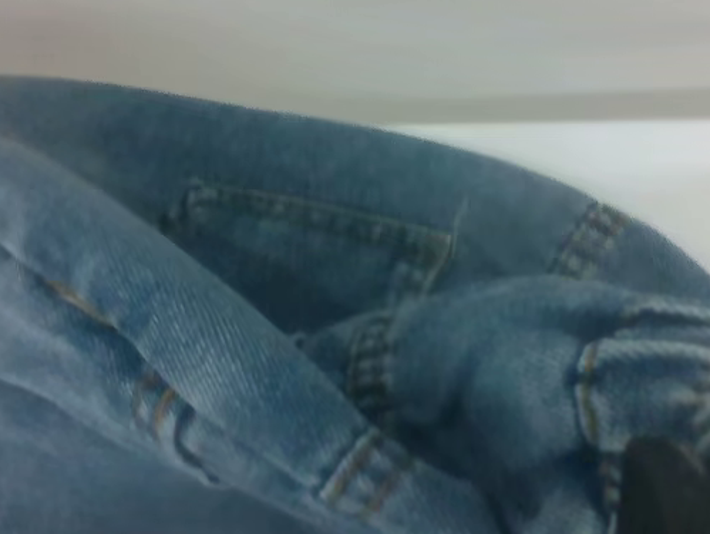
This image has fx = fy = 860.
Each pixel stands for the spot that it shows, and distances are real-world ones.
Question: Checking: how far is the spot at column 427, row 76 from the spot at column 325, row 22?
Answer: Best guess: 64 mm.

Question: What is the depth value of the spot at column 568, row 124?
Answer: About 298 mm.

Question: What's the z-distance of the spot at column 451, row 54 from the camera?
Answer: Somewhere near 338 mm.

Question: Estimate the camera's range to the spot at column 483, row 123.
Answer: It's about 316 mm away.

Question: Compute the norm of the vector from the spot at column 451, row 54 to the spot at column 601, row 79.
Answer: Around 61 mm, point to point.

Question: how far away is the spot at column 568, row 124 from the spot at column 603, row 178
Answer: approx 26 mm

Question: Need depth of the spot at column 601, row 79 from the camera.
Answer: Roughly 304 mm from the viewpoint.

